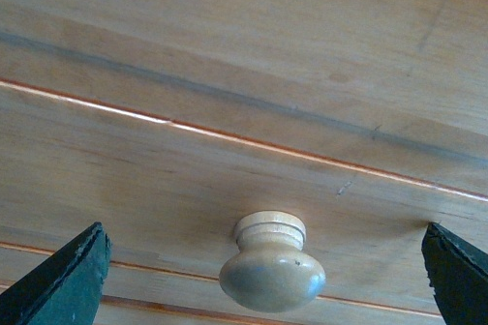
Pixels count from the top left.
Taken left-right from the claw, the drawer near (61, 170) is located 45 millimeters left.
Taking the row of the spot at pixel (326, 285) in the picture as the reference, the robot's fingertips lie above it.
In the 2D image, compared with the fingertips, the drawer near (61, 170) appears higher.
